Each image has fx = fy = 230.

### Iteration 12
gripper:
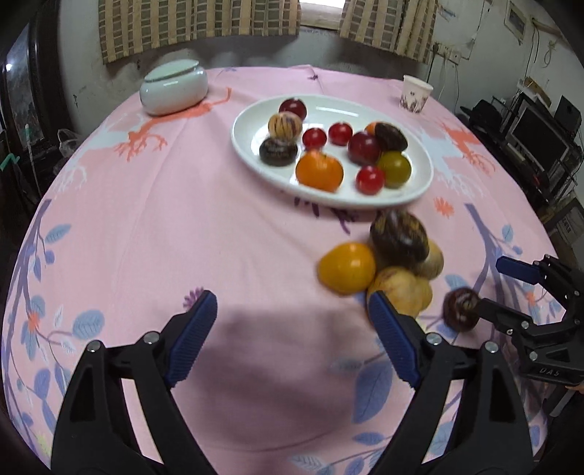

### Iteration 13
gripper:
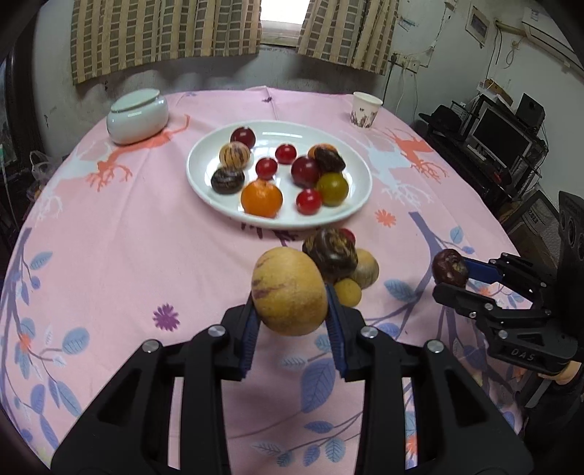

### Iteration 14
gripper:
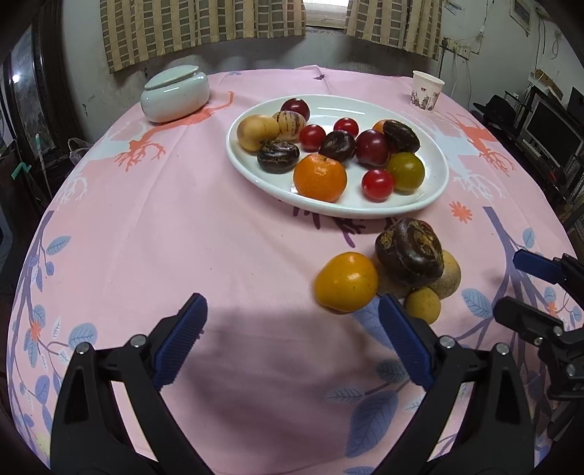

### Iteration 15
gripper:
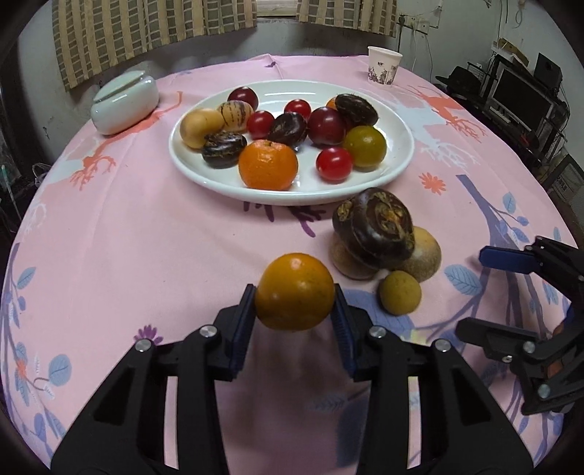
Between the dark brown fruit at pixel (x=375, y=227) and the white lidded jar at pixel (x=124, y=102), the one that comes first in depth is the dark brown fruit.
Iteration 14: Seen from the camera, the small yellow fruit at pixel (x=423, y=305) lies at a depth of 127 mm.
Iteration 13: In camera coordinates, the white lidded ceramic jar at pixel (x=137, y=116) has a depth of 297 mm.
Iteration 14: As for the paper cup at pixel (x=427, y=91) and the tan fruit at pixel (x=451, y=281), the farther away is the paper cup.
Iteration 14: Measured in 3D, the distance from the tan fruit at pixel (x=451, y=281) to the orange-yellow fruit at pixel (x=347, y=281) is 86 mm.
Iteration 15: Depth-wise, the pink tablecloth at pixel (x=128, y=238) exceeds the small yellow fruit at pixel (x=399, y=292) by 37 mm.
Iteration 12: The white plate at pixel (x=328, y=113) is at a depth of 322 mm.
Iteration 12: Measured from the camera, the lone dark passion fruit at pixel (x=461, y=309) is 141 mm away.
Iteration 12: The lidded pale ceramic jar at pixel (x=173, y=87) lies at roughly 286 mm from the camera.
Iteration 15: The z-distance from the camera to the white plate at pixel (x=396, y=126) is 218 mm.
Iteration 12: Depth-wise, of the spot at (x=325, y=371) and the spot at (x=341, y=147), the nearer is the spot at (x=325, y=371).
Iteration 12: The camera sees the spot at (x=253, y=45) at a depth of 731 mm.
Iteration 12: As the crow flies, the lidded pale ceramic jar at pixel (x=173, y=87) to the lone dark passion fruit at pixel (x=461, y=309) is 488 mm.
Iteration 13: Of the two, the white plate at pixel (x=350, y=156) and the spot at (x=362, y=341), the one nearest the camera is the spot at (x=362, y=341).
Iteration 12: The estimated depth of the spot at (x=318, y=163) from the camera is 193 mm.
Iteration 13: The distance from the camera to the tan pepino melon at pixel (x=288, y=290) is 90 mm.
